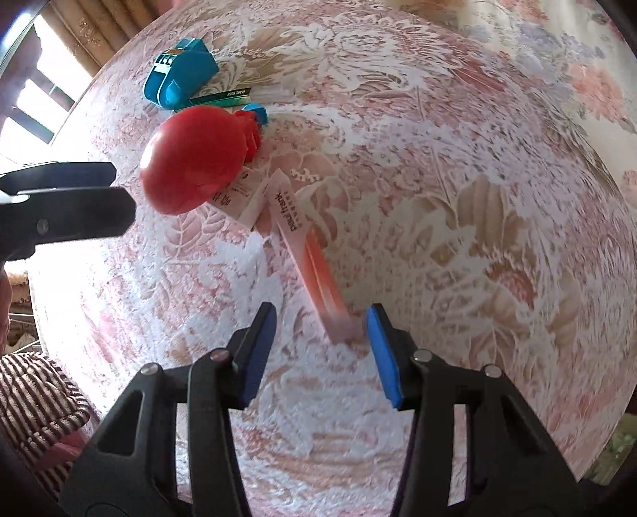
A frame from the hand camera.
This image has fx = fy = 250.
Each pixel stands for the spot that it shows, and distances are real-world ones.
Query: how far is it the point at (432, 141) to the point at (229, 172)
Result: The actual distance between the point at (432, 141) and the point at (229, 172) is close to 138 millimetres.
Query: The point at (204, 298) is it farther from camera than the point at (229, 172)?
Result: Yep.
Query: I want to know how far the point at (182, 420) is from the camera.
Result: Relative to the camera, the point at (182, 420) sits at a depth of 129 millimetres.
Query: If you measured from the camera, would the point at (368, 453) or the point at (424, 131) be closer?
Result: Of the point at (368, 453) and the point at (424, 131), nearest the camera position is the point at (368, 453).
